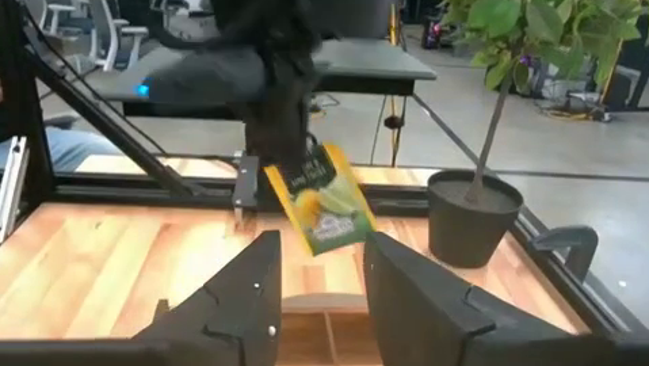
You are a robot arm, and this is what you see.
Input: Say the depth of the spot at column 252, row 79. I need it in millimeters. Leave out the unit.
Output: 227
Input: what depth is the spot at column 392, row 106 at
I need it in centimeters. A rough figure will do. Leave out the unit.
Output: 137
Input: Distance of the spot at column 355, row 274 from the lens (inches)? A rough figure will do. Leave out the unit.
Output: 22
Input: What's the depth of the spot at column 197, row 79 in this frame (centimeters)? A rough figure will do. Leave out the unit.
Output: 21
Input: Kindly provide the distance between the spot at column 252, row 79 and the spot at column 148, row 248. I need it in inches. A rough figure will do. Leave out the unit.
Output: 17
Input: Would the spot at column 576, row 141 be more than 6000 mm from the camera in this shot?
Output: No.
